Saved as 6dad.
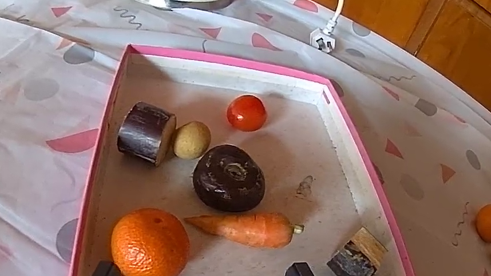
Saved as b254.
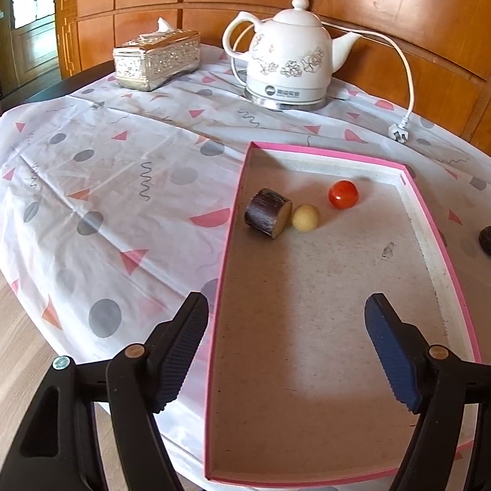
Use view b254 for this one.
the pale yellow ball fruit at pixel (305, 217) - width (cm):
2.4
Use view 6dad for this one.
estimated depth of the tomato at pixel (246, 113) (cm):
25.3
